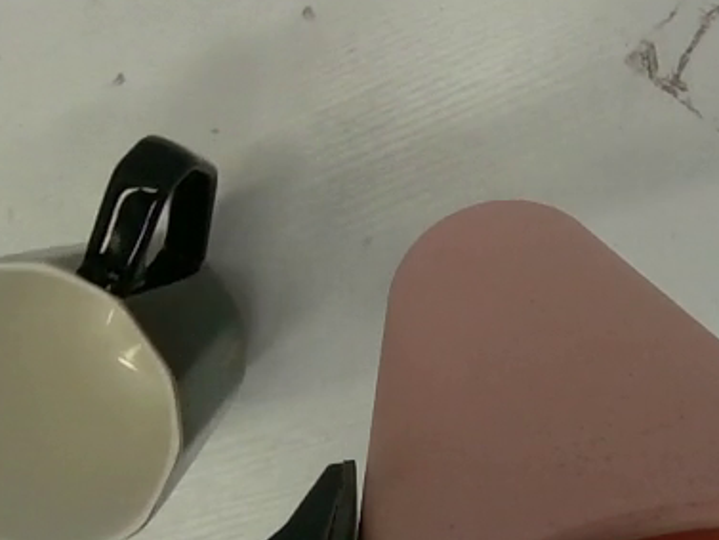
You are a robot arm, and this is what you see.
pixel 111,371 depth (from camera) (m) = 0.209
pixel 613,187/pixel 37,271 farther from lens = pixel 613,187
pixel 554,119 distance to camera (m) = 0.284
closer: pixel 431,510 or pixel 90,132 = pixel 431,510
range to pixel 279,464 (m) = 0.318
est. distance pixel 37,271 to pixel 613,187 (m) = 0.202
